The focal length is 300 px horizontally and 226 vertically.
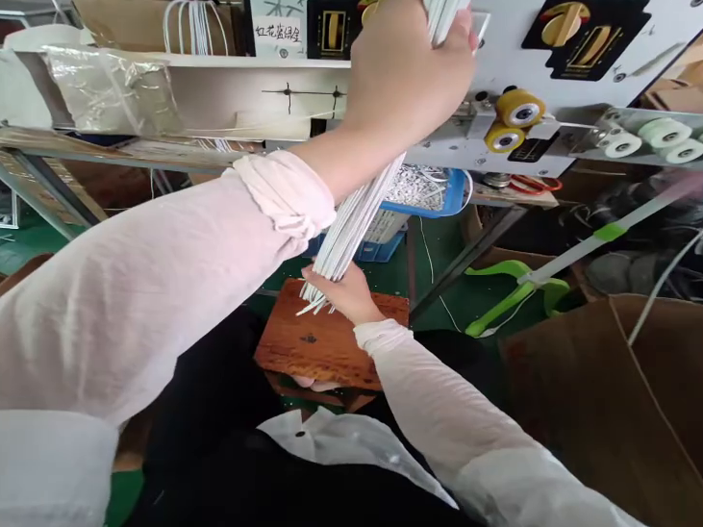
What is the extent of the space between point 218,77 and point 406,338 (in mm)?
489

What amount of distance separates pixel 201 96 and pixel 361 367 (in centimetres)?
59.8

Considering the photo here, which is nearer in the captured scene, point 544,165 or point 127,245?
point 127,245

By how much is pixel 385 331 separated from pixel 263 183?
0.305m

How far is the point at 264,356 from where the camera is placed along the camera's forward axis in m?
0.526

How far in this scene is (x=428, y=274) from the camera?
1.468 m

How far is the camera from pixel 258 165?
137 mm

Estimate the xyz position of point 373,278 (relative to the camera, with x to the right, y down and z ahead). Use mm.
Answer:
(108, 102, 1602)

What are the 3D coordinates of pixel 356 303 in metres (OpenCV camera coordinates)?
(0.006, 0.070, 0.410)

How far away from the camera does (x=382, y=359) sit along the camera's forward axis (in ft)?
1.296

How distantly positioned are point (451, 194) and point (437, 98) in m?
0.346

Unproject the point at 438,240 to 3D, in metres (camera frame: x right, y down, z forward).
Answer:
(0.439, -0.161, 1.620)

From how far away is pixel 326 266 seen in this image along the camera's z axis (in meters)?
0.394

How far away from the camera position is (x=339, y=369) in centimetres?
53.4

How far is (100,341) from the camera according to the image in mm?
117

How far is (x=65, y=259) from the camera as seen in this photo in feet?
0.384

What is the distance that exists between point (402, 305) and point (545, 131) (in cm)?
43.6

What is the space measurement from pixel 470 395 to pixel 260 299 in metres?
0.409

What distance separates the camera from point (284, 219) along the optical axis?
5.77 inches
